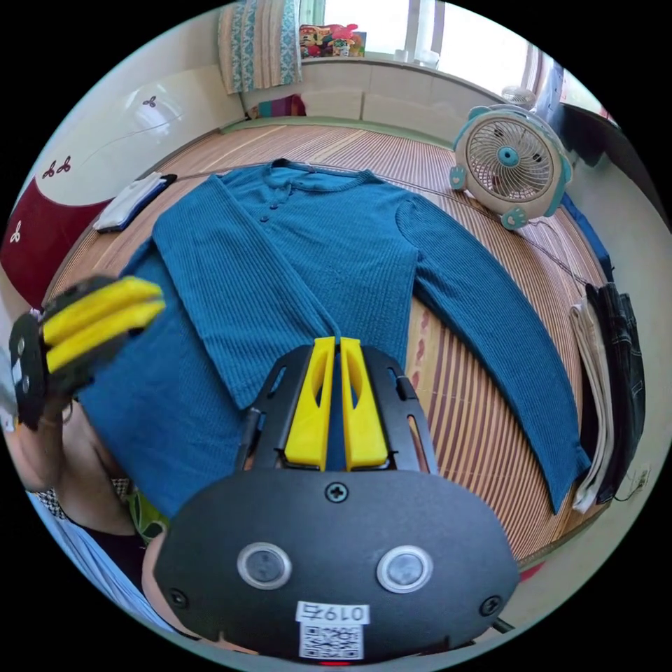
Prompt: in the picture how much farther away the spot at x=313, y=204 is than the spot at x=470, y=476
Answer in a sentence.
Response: Taking the spot at x=470, y=476 as the reference, the spot at x=313, y=204 is farther away by 15.8 centimetres.

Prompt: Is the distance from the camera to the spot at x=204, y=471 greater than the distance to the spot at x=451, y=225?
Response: No

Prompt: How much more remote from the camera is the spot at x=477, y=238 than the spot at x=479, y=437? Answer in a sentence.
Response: From the camera, the spot at x=477, y=238 is more distant than the spot at x=479, y=437 by 14.0 centimetres.

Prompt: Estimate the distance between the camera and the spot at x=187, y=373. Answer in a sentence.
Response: The camera's distance to the spot at x=187, y=373 comes out to 22.1 centimetres.

